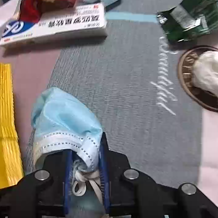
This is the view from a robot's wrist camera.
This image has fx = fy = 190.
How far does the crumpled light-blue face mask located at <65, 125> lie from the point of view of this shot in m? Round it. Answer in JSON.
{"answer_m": 0.11}
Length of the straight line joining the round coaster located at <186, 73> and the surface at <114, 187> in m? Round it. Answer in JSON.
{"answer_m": 0.14}
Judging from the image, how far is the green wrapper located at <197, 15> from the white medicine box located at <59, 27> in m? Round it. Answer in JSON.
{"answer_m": 0.15}
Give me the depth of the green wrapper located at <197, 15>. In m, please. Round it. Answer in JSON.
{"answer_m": 0.17}
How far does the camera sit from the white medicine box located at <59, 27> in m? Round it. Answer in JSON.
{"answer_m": 0.19}
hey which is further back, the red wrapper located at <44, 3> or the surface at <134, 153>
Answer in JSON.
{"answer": "red wrapper located at <44, 3>"}
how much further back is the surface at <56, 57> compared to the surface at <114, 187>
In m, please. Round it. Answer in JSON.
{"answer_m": 0.12}
